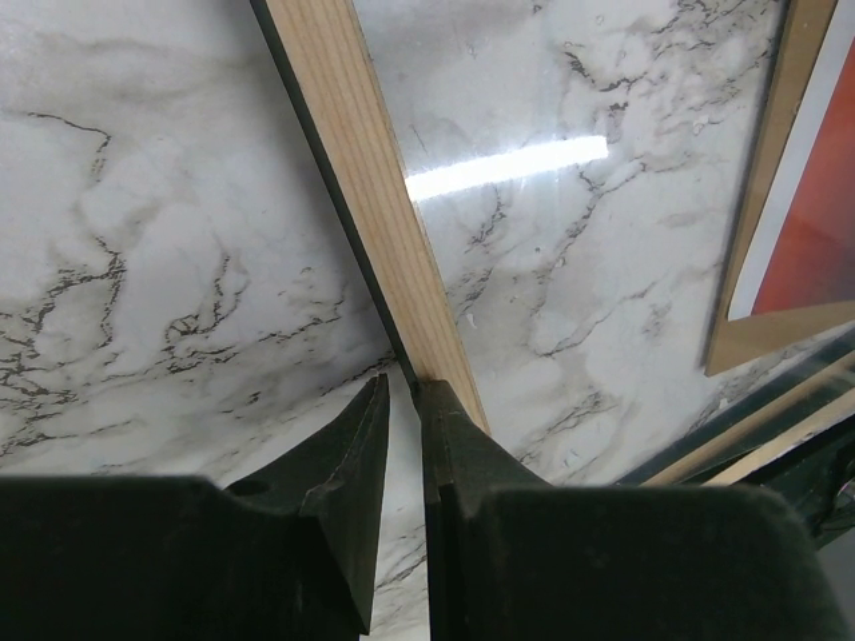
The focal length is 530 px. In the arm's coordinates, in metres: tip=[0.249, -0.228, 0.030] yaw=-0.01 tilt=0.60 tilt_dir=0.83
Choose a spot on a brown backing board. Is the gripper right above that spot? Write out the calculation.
Brown backing board: pixel (738, 341)
Spot straight below the gripper: (386, 363)
Gap right in the image ≈ 0.165 m
Gap up in the image ≈ -0.025 m (measured parallel to the ground, though from here the point appears above the landing spot)
Image right, in the arm's axes = (cos(yaw), sin(yaw)) = (cos(-0.01), sin(-0.01)) = (1.000, -0.010)
Image up, in the arm's axes = (-sin(yaw), cos(yaw)) = (0.010, 1.000)
Move = gap right · image right + gap up · image up = 0.165 · (1.000, -0.010) + (-0.025) · (0.010, 1.000) = (0.165, -0.027) m
Goal = tip + move = (0.249, -0.228) + (0.165, -0.027) = (0.414, -0.255) m
Distance to move = √(0.165² + (-0.027)²) = 0.167 m
Lined up (within 0.02 m)? 0.167 ≥ 0.02, so no
